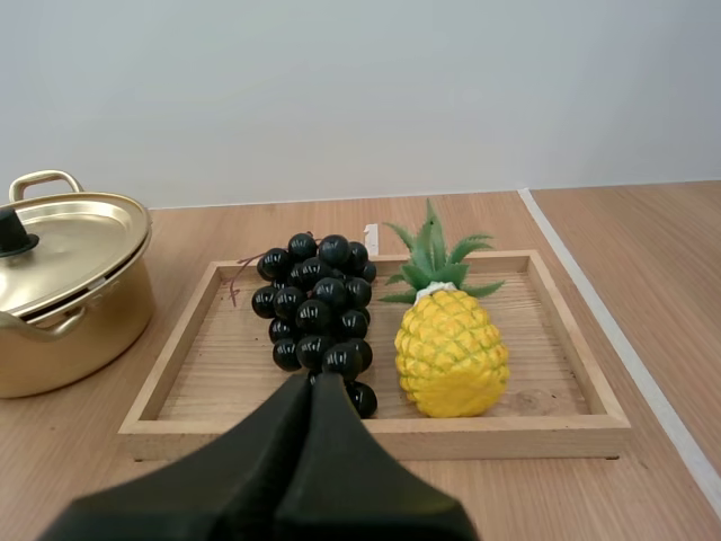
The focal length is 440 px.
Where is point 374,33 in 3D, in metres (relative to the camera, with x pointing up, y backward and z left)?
(0.215, -0.386, -0.008)

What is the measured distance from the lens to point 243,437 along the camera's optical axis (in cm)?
7.6

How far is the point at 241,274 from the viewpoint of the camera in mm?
355

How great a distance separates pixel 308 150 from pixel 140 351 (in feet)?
0.834

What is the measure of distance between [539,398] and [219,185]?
388 mm

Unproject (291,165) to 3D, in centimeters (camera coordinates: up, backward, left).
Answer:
(11.7, -46.4, 7.9)

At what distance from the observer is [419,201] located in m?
0.471

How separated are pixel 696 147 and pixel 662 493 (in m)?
0.388

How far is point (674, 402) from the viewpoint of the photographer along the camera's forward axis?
0.248 m

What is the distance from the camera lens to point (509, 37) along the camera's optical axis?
0.387 metres

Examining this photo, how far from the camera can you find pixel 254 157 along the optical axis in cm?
46.0

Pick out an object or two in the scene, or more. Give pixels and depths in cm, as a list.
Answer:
- wooden tray (408, 441): 22.3 cm
- pineapple (451, 353): 20.8 cm

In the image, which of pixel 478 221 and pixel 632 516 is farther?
pixel 478 221

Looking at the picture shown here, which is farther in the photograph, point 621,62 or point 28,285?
point 621,62

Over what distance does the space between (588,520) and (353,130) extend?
373 mm

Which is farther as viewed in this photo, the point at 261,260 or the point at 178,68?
the point at 178,68

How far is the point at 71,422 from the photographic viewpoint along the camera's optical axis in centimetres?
26.6

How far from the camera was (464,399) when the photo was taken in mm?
214
